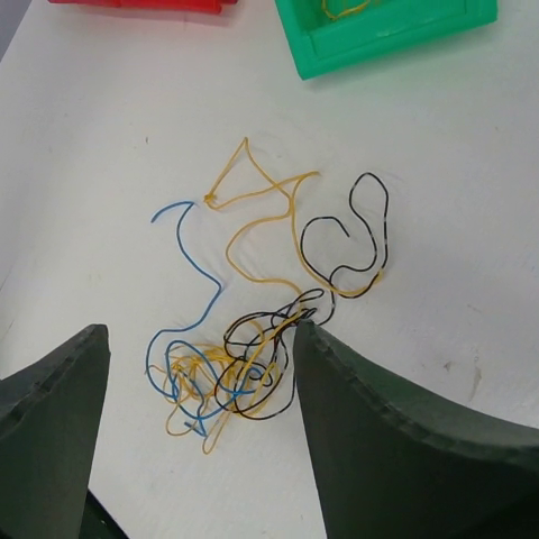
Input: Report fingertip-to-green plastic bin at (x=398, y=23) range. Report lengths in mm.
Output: 255 millimeters
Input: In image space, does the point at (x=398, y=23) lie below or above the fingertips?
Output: above
